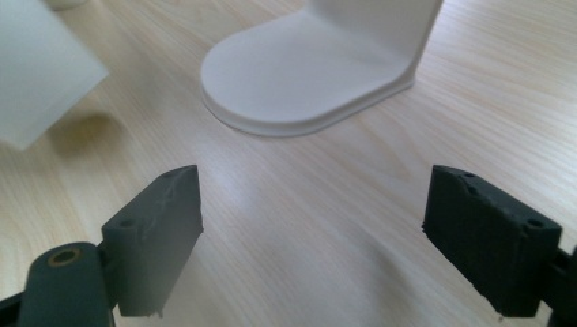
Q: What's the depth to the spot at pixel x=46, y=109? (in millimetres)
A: The range from the camera to the spot at pixel x=46, y=109 is 133 millimetres.
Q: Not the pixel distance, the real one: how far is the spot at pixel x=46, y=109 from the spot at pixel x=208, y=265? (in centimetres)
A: The spot at pixel x=46, y=109 and the spot at pixel x=208, y=265 are 10.2 centimetres apart.
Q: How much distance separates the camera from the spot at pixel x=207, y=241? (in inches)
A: The spot at pixel x=207, y=241 has a depth from the camera of 5.0 inches.
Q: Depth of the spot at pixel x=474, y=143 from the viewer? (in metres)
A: The spot at pixel x=474, y=143 sits 0.163 metres from the camera.
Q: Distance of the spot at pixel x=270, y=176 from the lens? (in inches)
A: The spot at pixel x=270, y=176 sits 5.8 inches from the camera.
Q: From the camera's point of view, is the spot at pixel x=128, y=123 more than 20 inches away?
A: no
